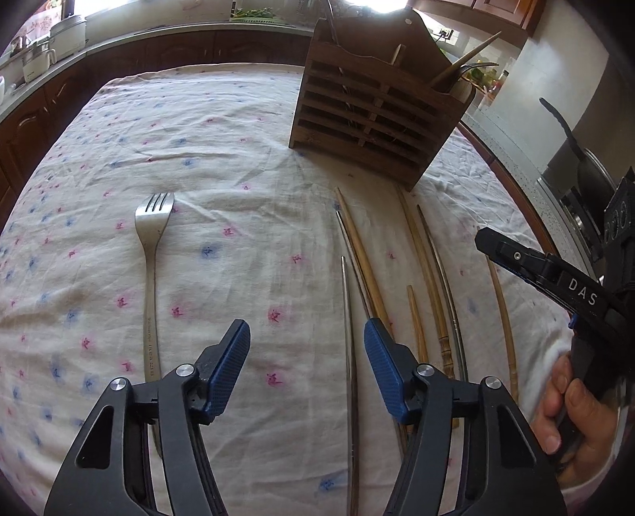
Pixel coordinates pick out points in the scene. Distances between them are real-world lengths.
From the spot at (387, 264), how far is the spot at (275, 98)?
27.6 cm
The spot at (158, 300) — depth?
12.5 cm
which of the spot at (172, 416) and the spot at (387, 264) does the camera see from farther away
the spot at (387, 264)
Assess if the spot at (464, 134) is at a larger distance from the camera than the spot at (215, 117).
yes
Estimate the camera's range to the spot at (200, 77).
30.6 cm
